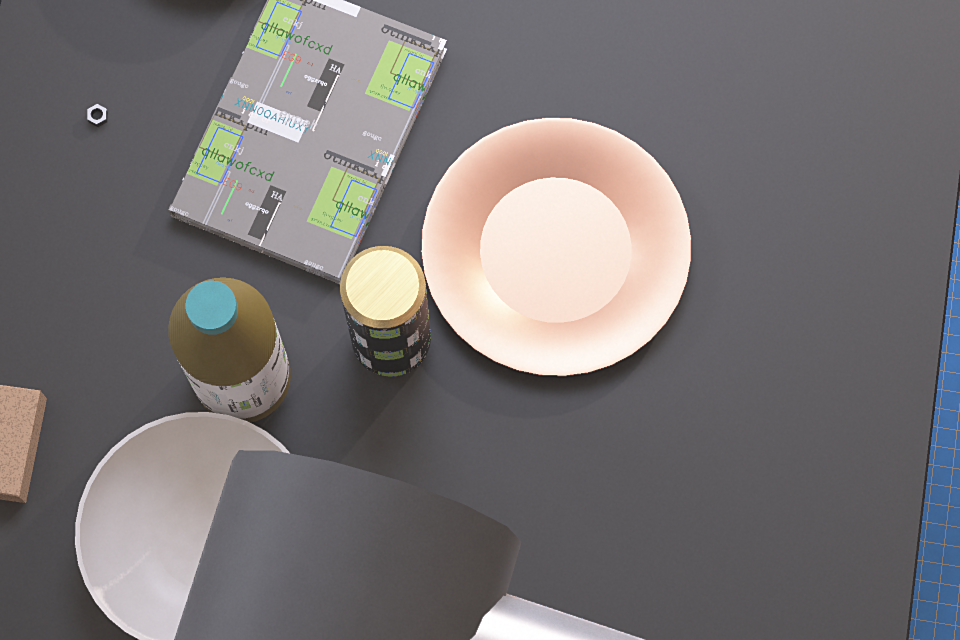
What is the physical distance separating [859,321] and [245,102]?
0.443m

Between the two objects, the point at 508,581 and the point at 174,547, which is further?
the point at 174,547

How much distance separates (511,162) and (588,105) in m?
0.071

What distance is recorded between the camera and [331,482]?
2.549 ft

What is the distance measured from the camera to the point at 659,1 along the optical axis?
161.0cm

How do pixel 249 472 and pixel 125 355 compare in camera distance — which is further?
pixel 125 355

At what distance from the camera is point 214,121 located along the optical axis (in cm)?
157.0

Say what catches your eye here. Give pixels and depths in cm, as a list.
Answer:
- nut [93, 111]: 158.6 cm
- plate [556, 246]: 155.9 cm

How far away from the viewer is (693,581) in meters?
1.503

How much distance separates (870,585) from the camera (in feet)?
4.927

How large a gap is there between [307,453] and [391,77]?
0.266 m

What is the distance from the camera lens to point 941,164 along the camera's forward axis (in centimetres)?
157.7

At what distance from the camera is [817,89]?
1592 millimetres

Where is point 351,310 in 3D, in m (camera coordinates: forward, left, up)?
(1.415, 0.079, 0.006)

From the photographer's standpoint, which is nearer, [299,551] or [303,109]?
[299,551]

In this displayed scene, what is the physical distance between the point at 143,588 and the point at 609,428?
32.4 centimetres

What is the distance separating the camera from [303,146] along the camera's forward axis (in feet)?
5.134

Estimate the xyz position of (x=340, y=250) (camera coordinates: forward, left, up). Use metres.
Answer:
(1.545, 0.094, 0.047)
